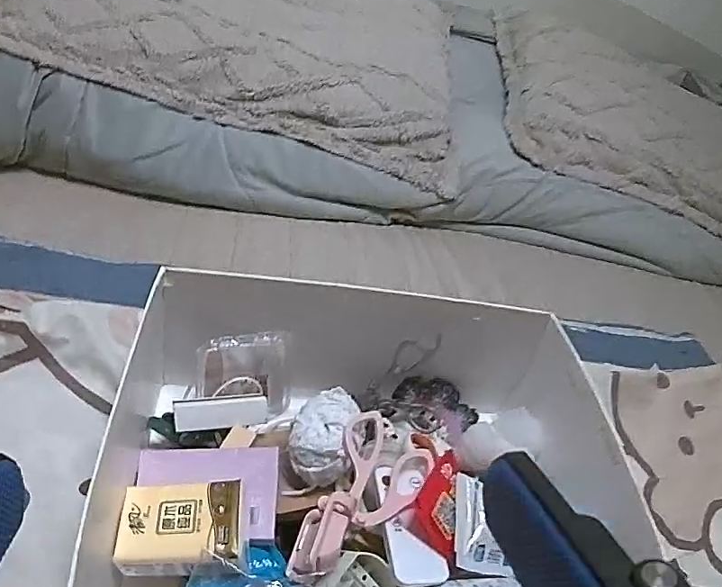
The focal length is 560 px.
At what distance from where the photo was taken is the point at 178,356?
0.390m

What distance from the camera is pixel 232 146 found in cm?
67.7

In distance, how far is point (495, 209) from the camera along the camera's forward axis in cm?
79.4

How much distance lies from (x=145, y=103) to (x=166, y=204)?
0.137m

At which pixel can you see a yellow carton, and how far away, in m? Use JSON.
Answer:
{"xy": [169, 531], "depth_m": 0.268}

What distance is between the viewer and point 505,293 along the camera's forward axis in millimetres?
686

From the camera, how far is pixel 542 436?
0.407 m

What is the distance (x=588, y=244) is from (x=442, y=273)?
302mm

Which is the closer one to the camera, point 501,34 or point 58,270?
point 58,270

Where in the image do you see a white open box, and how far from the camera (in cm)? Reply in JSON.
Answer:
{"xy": [129, 387], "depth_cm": 28.3}

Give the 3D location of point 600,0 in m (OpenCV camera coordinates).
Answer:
(0.558, -0.626, 1.012)

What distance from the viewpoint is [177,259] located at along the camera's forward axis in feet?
1.872

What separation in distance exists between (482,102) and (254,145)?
16.87 inches

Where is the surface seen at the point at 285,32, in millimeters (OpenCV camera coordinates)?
(-97, -383, 744)

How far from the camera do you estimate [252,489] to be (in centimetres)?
31.8

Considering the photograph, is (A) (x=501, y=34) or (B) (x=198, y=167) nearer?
(B) (x=198, y=167)

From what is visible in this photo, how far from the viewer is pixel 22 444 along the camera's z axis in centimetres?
32.9

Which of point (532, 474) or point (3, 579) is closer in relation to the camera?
point (532, 474)

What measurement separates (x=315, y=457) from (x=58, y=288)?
296 millimetres
